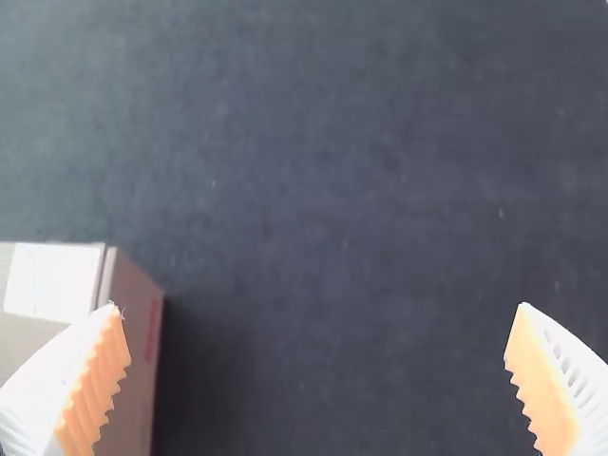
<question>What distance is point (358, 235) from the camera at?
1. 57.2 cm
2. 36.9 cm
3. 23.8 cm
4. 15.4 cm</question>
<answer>2.</answer>
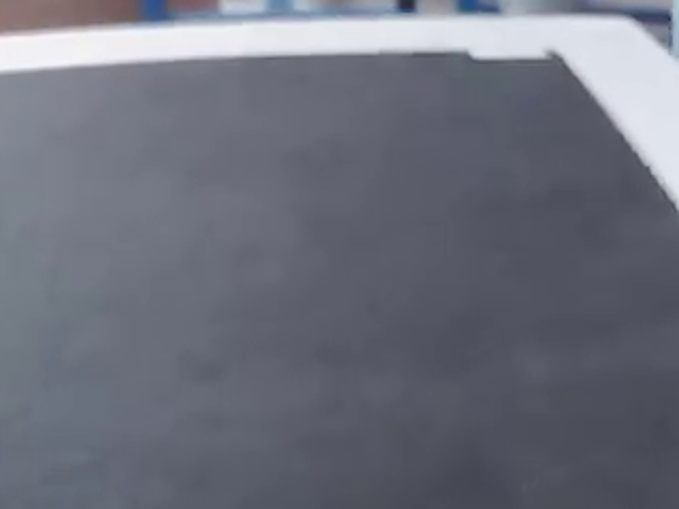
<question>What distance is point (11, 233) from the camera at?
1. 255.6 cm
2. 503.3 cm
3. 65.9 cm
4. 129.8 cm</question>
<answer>3.</answer>
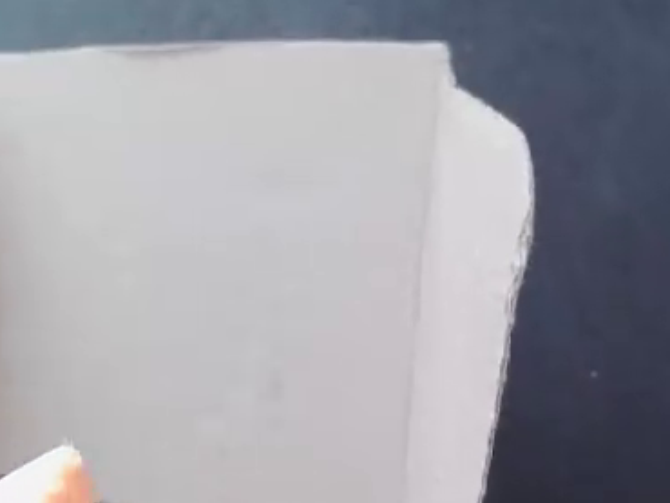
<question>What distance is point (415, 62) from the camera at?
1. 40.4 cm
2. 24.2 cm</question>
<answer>2.</answer>
